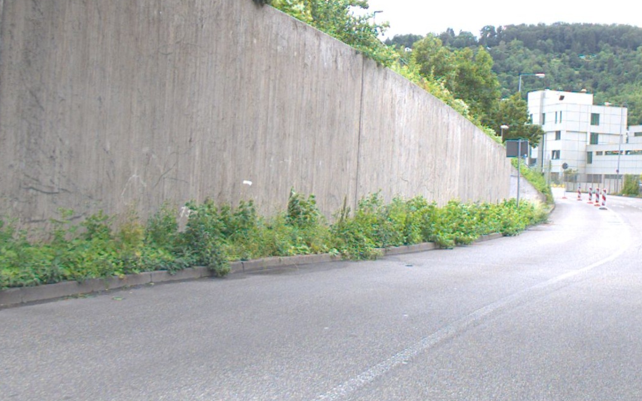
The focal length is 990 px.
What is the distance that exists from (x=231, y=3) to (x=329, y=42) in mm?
3562

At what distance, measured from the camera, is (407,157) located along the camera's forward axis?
2326cm

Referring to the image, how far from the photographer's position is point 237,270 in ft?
41.5

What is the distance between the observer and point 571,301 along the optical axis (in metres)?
10.8

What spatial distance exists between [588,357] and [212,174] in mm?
8366

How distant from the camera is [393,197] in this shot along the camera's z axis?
22.4 metres

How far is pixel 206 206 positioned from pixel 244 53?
2.45 meters

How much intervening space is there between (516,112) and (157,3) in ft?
208

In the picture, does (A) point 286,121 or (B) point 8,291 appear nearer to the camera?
(B) point 8,291

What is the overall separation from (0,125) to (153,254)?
2.22 meters

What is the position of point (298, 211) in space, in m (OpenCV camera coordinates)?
(-0.39, 0.18, 17.40)

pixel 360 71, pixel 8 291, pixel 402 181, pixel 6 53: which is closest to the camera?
pixel 8 291

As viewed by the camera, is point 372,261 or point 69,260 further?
point 372,261

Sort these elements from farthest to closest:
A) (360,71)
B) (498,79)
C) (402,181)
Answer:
(498,79)
(402,181)
(360,71)

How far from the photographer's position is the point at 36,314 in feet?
29.3

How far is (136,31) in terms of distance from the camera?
13110mm

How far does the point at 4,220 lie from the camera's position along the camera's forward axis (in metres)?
11.2

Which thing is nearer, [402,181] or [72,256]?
[72,256]

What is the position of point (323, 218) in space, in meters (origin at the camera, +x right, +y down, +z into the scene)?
(0.05, 0.30, 18.00)

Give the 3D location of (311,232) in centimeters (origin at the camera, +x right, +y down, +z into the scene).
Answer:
(-14, 49, 1614)

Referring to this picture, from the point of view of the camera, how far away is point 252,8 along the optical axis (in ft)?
51.3

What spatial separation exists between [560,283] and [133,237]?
5.46 m

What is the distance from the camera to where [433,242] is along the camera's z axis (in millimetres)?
20082
